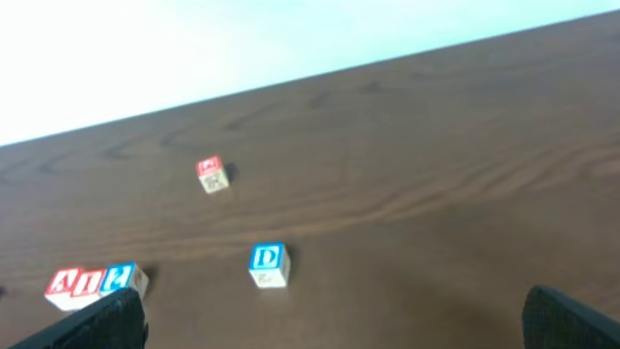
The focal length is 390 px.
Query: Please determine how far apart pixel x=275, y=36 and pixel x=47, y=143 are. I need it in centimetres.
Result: 43.5 cm
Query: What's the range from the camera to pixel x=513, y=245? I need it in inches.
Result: 14.0 in
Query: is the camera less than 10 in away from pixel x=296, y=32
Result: No
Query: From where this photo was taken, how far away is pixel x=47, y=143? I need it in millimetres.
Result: 693 mm
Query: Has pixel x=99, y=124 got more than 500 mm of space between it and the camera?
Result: Yes
